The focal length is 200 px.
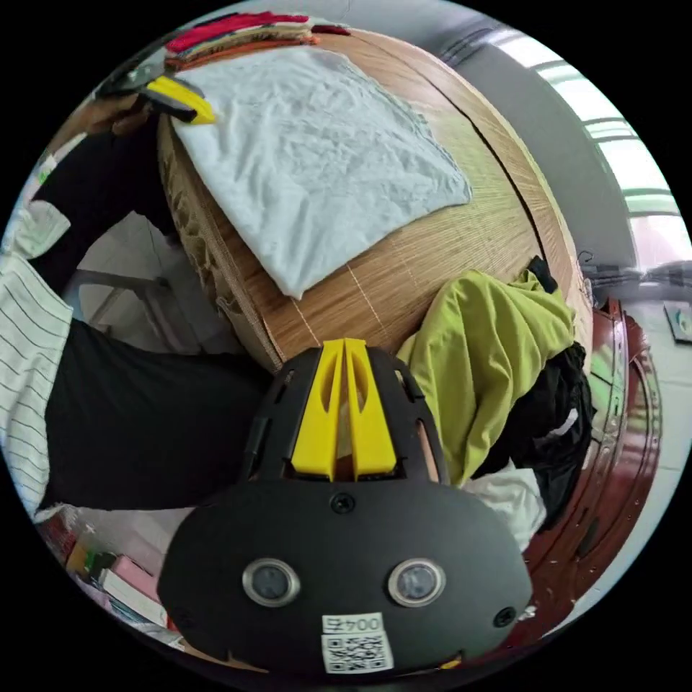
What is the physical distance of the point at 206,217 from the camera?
0.481 feet

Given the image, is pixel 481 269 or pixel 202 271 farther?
pixel 481 269

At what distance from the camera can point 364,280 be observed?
207mm

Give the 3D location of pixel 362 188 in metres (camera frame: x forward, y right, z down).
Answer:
(0.181, 0.017, -0.180)

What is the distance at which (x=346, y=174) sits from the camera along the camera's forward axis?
17.4cm

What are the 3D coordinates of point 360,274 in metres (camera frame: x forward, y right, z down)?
(0.205, 0.014, -0.081)

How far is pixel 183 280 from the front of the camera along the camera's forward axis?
551 millimetres

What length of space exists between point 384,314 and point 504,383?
0.16 m

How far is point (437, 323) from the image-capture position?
179 mm

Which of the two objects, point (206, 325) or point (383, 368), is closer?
point (383, 368)

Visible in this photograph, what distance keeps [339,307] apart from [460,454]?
0.719ft

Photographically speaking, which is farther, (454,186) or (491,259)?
(491,259)

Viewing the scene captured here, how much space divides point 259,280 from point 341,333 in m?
0.10

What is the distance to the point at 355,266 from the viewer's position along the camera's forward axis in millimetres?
203

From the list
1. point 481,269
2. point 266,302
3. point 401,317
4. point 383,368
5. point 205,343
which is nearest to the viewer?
point 383,368

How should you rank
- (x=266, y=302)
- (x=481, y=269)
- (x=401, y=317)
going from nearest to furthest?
(x=266, y=302) < (x=401, y=317) < (x=481, y=269)

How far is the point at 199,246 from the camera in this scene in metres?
0.17

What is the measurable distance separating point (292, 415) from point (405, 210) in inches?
9.94

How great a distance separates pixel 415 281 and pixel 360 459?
0.724 ft

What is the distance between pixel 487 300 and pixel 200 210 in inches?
12.57

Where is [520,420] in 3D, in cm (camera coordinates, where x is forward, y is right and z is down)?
(24.8, 28.8, 11.5)

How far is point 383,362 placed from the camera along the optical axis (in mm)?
98

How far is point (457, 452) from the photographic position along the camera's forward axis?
0.658ft
